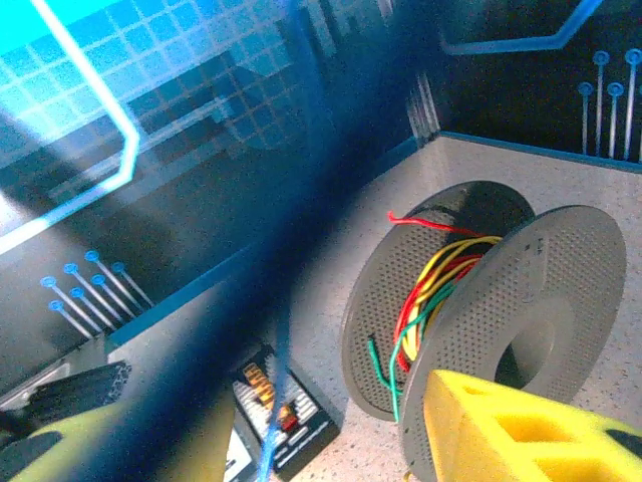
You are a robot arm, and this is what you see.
What is the true 3D distance from the spot at pixel (143, 235) to the grey perforated spool at (582, 291) in inches?
23.9
Estimate depth: the grey perforated spool at (582, 291). [inches]
9.7
Depth reading at the spot at pixel (9, 295) in inches?
23.1
Does the spot at pixel (536, 193) appear deeper in the image than the spot at pixel (419, 464)? (Y/N)
Y.
